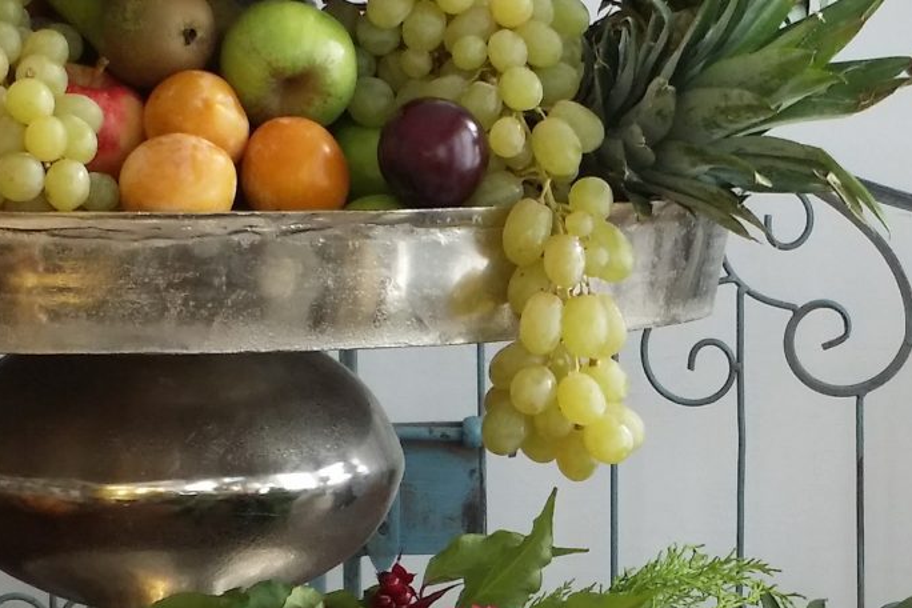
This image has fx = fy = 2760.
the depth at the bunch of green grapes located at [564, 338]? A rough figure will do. Approximately 50 inches.
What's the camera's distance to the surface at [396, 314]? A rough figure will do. Approximately 48 inches.
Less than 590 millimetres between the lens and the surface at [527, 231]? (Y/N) N.
